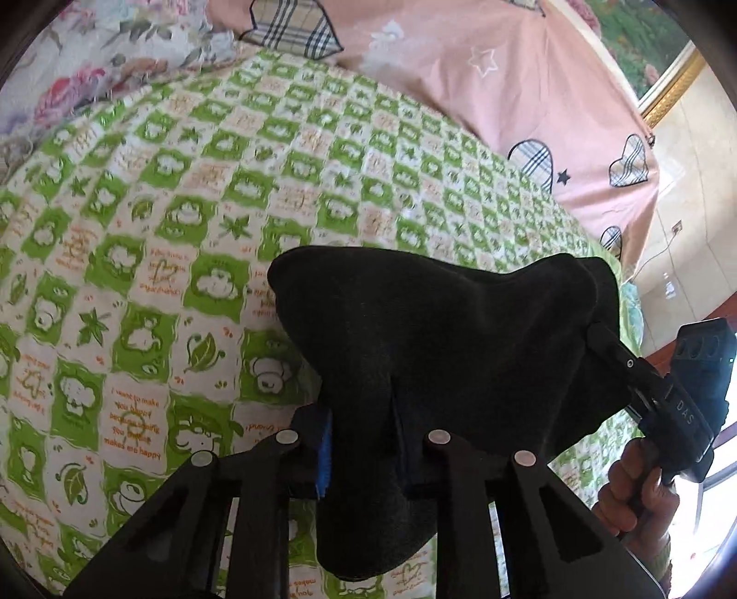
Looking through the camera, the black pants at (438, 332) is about 135 millimetres away.
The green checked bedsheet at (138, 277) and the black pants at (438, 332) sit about 180 millimetres from each other.
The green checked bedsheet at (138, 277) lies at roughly 137 millimetres from the camera.
